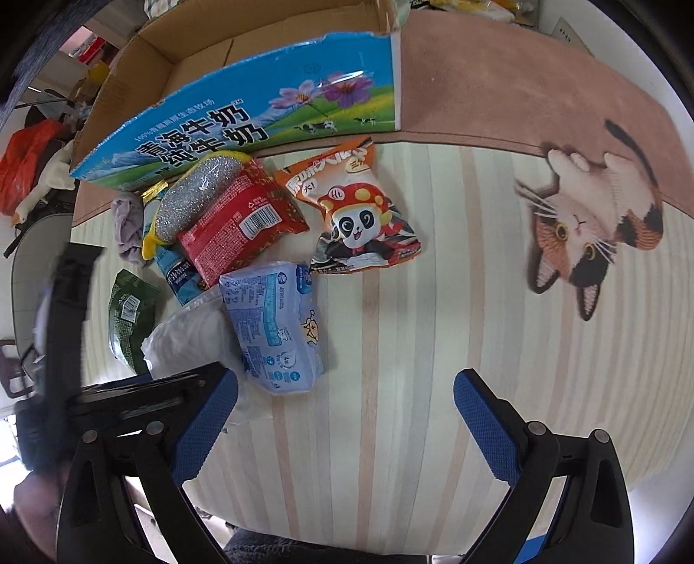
Need depth of the table at (433, 303) from the camera. I need it in centimeters. Reply in plain English. Estimated at 21.0 cm.
How much distance separates the camera from the orange snack bag at (360, 213), in centimeters? Reply in plain English. Roughly 20.0 cm.
How far does the light blue tissue pack at (269, 320) sit from the surface at (489, 485), in centimeters? Reply in plain English. roughly 27.7 cm
From the camera, how far is the light blue tissue pack at (269, 320), in centimeters? Reply in plain English. Roughly 19.6 cm.
